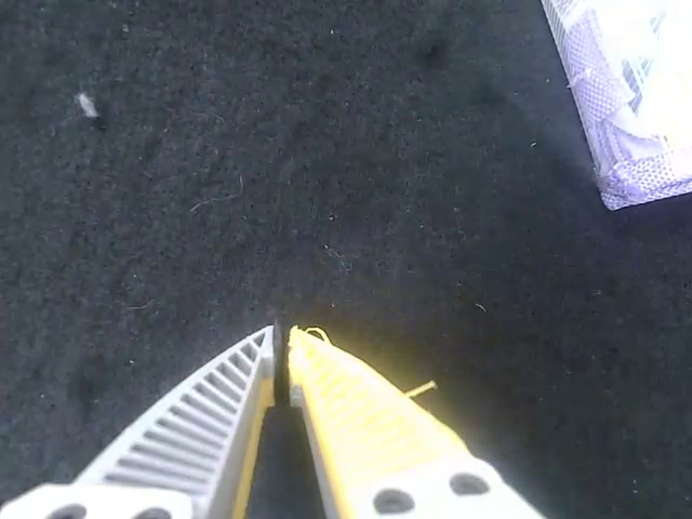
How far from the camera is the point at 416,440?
0.086 meters

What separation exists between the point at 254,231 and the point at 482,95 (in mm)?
89

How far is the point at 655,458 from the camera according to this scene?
0.146 m

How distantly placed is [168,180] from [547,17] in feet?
0.460

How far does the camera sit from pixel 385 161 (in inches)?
6.26

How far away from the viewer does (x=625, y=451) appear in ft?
0.480

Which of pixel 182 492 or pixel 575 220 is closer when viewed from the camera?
pixel 182 492

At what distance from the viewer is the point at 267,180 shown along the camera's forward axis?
15.6cm

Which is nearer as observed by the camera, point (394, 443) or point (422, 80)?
point (394, 443)

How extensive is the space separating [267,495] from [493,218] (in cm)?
10.5

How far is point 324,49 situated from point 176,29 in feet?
0.162

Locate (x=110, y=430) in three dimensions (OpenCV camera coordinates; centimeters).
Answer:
(-6.3, 5.0, 13.9)

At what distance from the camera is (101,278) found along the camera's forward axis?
0.482ft

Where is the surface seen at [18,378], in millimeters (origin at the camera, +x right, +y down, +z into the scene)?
(-90, 36, 141)

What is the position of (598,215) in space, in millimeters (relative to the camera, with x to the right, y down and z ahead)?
(85, -12, 159)

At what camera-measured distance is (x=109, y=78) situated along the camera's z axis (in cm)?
15.9

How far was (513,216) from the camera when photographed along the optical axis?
0.158m

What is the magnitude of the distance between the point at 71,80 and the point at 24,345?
8.4cm

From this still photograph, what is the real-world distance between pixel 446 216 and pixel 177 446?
105 mm

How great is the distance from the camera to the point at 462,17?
0.170 meters

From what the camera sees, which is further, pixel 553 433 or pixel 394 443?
pixel 553 433
